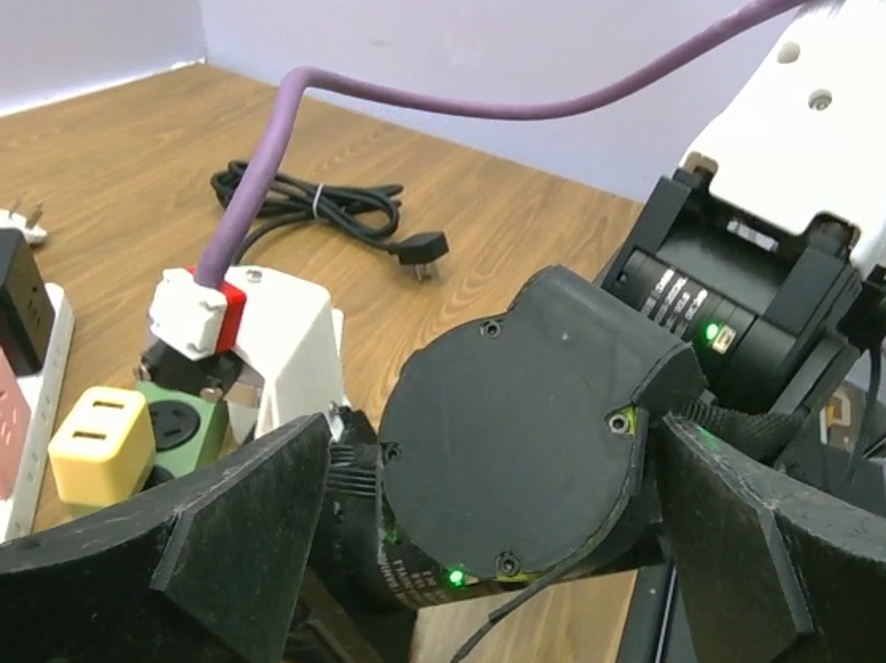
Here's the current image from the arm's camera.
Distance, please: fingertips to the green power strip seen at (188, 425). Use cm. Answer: Approximately 24.8cm.
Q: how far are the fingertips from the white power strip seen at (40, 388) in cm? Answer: Roughly 31.2cm.
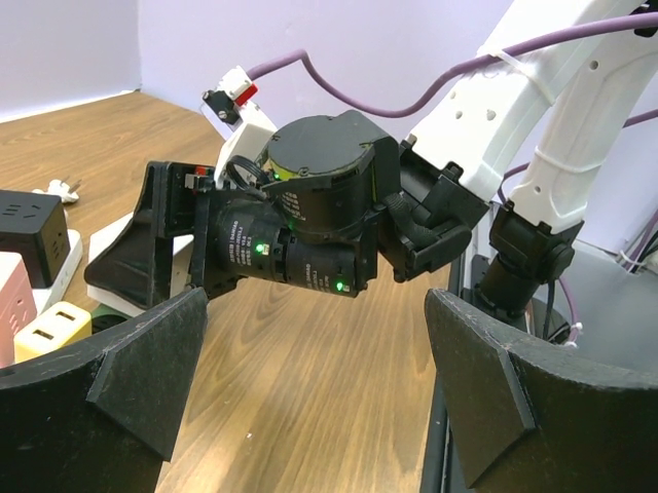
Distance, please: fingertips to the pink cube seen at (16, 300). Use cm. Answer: Approximately 25.6cm.
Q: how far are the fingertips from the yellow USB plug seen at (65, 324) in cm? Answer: Roughly 20.1cm.
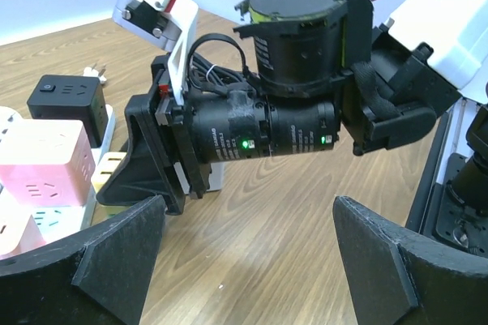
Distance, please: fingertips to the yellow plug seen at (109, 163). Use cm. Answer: Approximately 19.1cm.
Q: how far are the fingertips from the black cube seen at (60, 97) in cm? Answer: Roughly 28.0cm.
